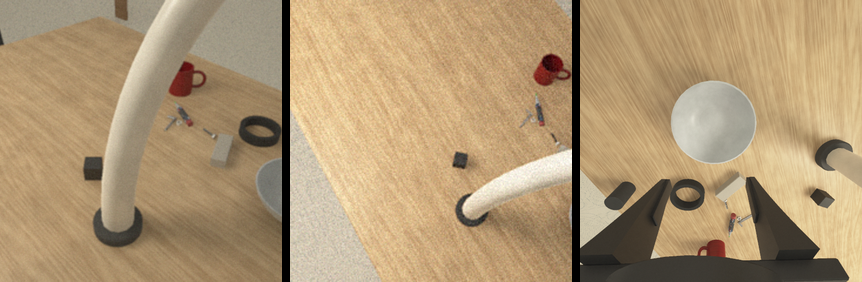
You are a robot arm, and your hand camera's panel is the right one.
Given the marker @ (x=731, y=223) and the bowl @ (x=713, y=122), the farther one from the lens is the marker.
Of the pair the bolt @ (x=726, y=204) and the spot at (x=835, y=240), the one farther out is the spot at (x=835, y=240).
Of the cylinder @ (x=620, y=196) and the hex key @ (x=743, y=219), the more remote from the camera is the hex key.
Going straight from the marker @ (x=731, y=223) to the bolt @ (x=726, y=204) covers 8 centimeters.
